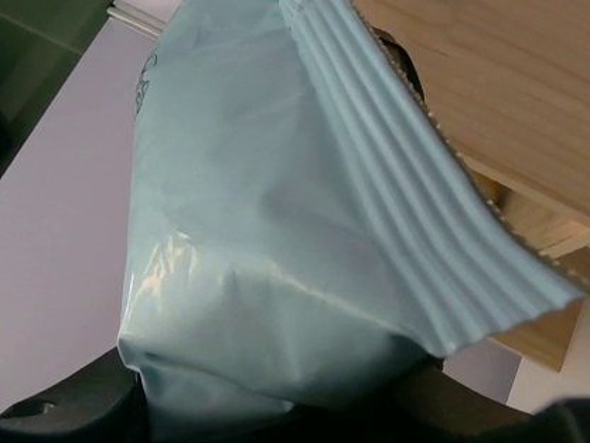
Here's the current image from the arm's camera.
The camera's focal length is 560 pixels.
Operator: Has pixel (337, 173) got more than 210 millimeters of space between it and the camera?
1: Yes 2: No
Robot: 2
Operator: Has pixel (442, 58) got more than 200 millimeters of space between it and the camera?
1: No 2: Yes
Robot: 2
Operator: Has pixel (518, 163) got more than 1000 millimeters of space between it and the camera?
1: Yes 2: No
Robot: 2
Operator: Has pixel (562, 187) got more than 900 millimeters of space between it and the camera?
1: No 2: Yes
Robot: 1
